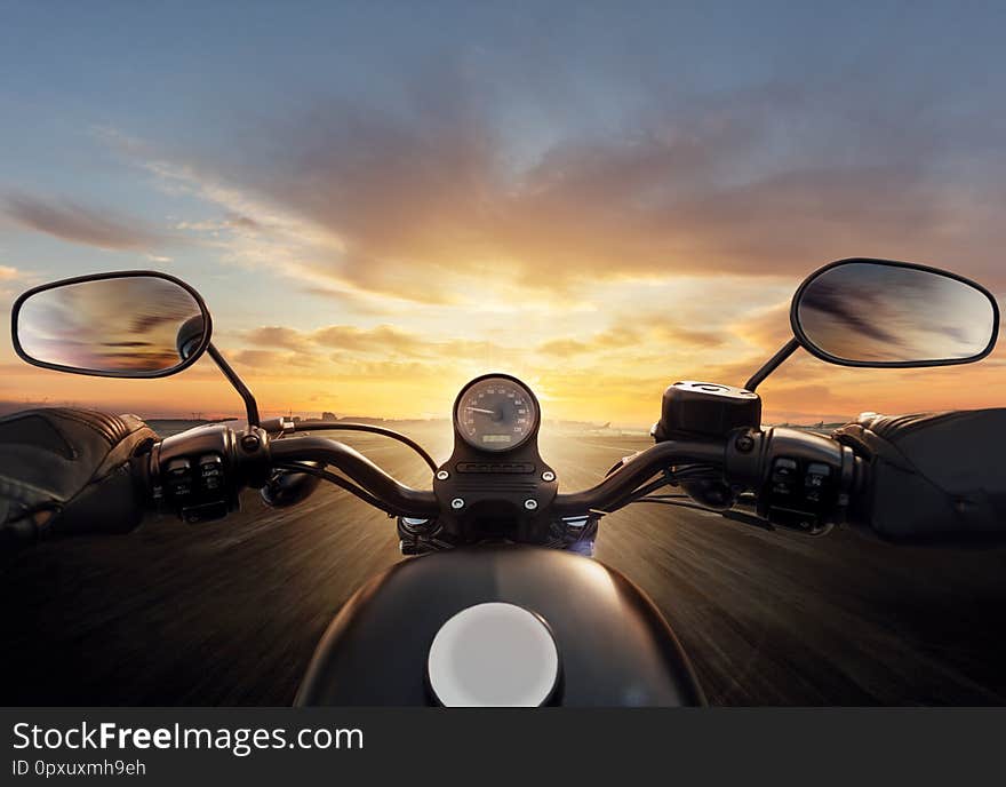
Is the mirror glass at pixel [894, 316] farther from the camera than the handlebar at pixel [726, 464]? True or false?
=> True
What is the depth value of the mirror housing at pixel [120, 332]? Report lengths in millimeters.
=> 594
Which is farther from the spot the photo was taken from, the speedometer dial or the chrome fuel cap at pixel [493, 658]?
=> speedometer dial
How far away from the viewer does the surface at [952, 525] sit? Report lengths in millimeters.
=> 451
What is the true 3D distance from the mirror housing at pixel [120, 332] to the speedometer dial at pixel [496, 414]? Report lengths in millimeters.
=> 353
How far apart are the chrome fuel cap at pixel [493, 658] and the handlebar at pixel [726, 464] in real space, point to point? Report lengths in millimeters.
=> 267
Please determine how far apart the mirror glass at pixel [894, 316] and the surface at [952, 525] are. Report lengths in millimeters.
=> 221
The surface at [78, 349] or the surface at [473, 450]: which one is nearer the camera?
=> surface at [473, 450]
